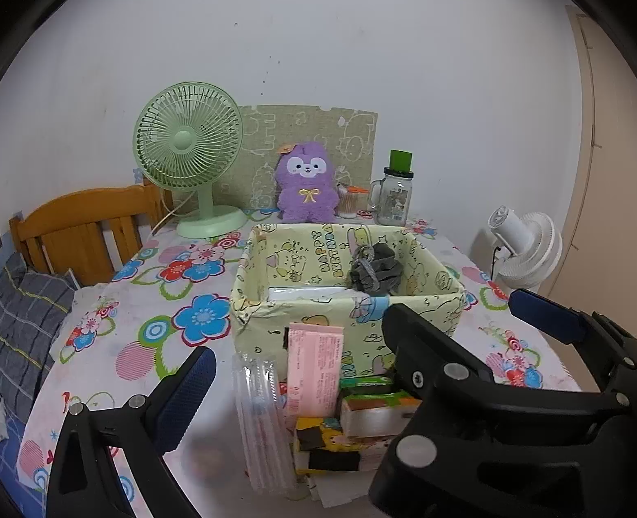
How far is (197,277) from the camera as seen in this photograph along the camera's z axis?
0.368 metres

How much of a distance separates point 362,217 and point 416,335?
1.920 ft

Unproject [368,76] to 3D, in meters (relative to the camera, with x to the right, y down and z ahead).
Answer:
(0.133, -0.491, 0.533)

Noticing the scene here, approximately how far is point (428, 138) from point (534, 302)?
672 millimetres

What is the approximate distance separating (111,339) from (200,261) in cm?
21.5

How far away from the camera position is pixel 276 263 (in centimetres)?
31.5

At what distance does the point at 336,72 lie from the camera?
524 mm

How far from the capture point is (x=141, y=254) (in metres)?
0.423

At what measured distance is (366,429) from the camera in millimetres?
133

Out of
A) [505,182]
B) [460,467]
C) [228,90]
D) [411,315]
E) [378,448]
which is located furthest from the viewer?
[505,182]

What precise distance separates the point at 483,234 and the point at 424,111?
20.01 inches

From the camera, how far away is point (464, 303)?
0.191 m

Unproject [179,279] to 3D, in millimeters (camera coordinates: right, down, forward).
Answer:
(-223, 30, 360)

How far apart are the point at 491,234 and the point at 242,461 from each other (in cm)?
102.1

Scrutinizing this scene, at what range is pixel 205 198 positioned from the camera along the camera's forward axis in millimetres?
521

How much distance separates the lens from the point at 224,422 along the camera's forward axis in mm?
173

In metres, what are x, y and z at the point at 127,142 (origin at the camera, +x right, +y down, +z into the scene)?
(-0.543, -0.346, 0.509)

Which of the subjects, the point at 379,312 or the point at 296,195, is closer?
the point at 379,312

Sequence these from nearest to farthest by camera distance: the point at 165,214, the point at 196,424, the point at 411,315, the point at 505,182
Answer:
1. the point at 411,315
2. the point at 196,424
3. the point at 165,214
4. the point at 505,182

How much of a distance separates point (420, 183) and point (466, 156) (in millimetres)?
199

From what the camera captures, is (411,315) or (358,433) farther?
(358,433)

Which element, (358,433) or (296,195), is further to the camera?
(296,195)

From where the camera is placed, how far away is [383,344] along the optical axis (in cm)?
19.9
